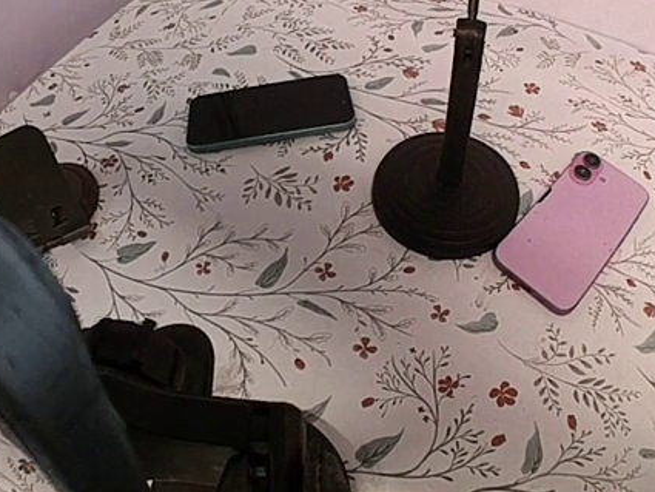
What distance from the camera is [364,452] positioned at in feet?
0.957

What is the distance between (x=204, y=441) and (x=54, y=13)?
679mm

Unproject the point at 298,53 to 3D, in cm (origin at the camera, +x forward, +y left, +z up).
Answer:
(50.3, 2.8, 19.3)

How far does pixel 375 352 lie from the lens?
0.327 metres

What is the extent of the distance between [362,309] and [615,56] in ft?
1.302

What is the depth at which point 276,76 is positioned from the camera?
48.5 centimetres

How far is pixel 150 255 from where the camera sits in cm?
37.7

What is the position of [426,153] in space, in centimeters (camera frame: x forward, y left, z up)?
(39.4, -7.6, 7.0)

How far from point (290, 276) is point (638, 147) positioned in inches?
12.82

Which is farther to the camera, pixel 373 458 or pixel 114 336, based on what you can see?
pixel 373 458

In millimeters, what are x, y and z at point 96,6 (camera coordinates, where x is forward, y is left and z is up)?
(631, 320, 333)

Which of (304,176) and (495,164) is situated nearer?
(495,164)

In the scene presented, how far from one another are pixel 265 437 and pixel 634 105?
19.42 inches

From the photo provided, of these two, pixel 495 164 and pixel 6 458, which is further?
pixel 495 164

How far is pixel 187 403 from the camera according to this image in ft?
0.311

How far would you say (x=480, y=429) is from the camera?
29.5 cm

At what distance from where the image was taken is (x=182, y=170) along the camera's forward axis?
1.389 feet

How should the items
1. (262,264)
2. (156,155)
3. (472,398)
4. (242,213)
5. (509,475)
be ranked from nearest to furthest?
(509,475)
(472,398)
(262,264)
(242,213)
(156,155)

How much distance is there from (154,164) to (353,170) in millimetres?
170

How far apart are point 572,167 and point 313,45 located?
0.924 feet

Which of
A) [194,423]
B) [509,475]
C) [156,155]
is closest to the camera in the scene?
[194,423]

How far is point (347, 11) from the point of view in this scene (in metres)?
0.542

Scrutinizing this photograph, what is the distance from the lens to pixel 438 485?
10.96 inches
